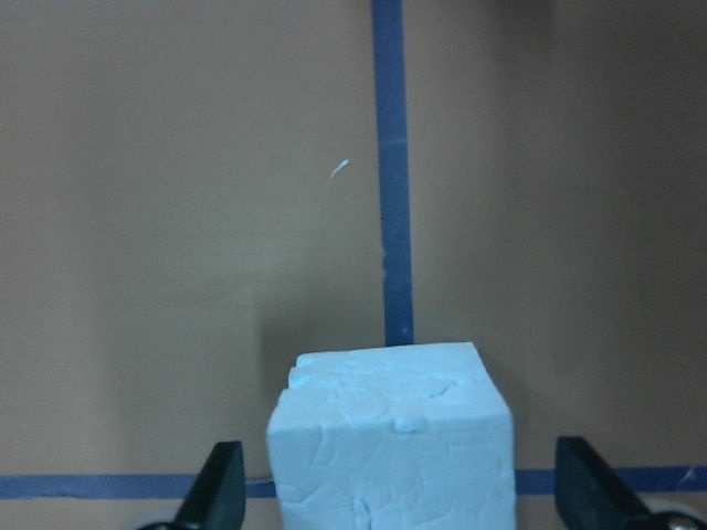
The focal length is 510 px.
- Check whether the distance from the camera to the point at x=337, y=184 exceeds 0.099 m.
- Yes.
